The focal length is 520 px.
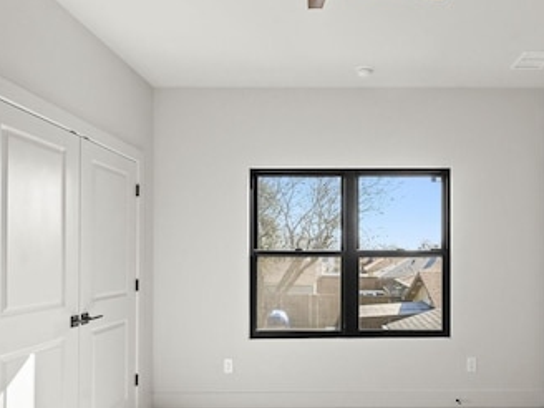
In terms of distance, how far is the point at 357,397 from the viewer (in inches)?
168

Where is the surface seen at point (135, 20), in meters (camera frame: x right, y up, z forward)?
(-0.81, 1.11, 3.51)

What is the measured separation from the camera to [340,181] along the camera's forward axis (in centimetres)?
459

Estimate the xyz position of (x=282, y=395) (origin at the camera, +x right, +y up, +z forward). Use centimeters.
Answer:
(10, -164, 437)

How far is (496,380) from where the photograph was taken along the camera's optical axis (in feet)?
13.5

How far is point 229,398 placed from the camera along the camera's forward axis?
442 cm

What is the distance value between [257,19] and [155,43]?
855 millimetres

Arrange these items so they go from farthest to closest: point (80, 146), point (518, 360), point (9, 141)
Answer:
point (518, 360)
point (80, 146)
point (9, 141)

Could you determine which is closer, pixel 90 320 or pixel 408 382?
pixel 90 320

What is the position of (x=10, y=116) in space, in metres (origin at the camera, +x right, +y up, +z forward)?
(-1.25, 0.41, 2.83)

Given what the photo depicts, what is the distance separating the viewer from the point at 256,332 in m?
4.50

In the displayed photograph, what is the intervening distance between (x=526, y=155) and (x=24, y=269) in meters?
3.81

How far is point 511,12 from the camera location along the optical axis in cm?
308

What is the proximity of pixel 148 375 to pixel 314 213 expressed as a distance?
6.44ft

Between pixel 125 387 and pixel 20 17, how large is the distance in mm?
2560

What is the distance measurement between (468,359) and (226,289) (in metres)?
2.16

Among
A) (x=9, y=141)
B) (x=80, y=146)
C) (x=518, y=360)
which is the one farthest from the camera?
(x=518, y=360)

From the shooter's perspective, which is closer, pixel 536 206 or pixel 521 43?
pixel 521 43

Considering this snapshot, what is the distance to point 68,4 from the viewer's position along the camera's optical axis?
11.0 ft

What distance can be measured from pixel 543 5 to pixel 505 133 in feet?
5.07

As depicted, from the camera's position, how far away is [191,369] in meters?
4.50

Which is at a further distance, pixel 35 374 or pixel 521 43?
pixel 521 43

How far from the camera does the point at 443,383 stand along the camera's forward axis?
4189 millimetres
